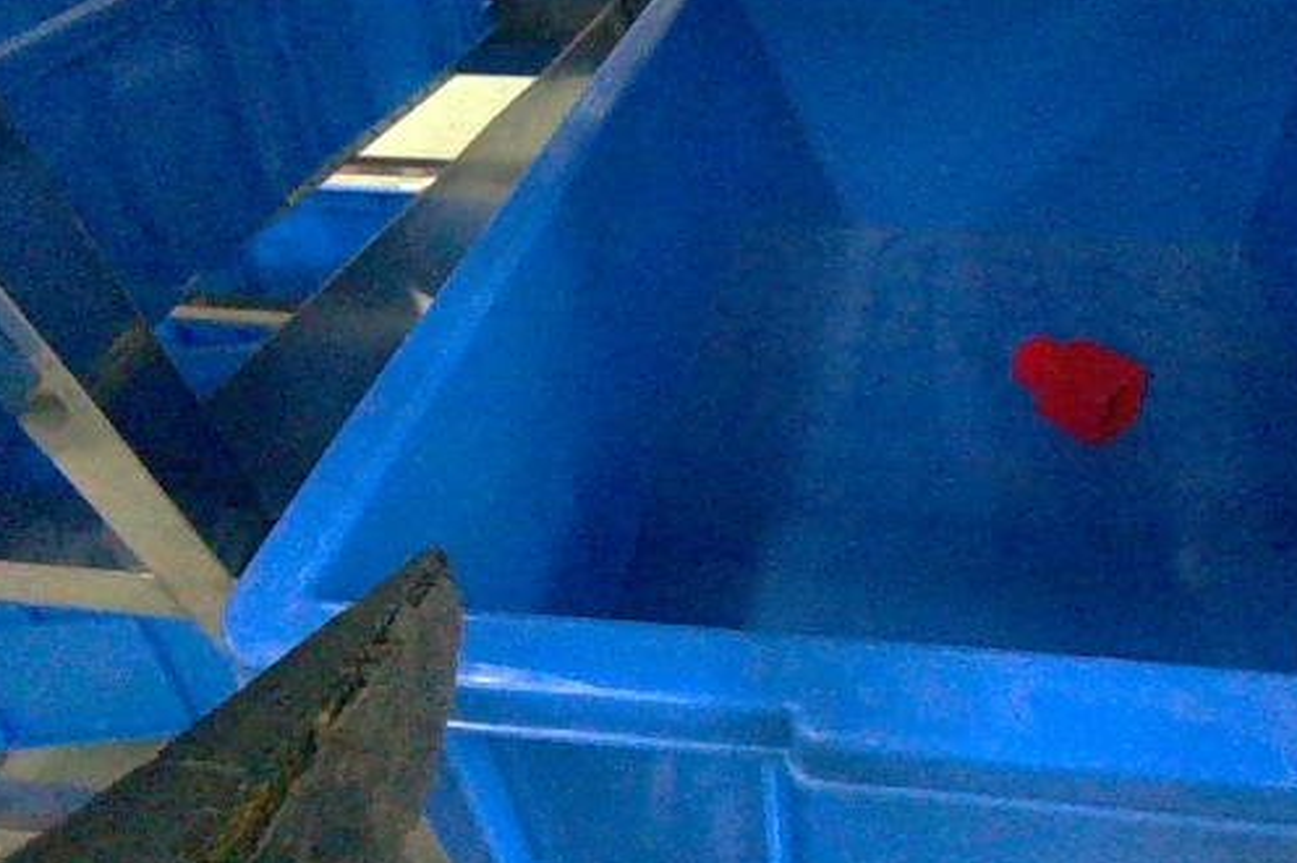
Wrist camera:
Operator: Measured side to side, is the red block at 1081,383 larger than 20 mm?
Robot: yes
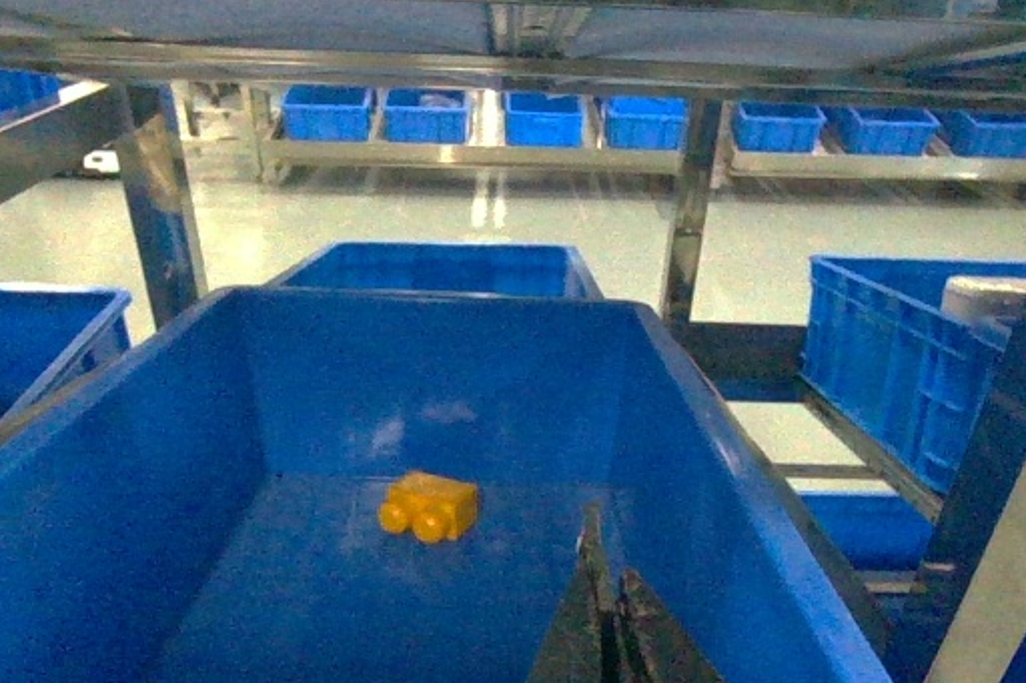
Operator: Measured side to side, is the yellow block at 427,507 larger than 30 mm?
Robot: yes
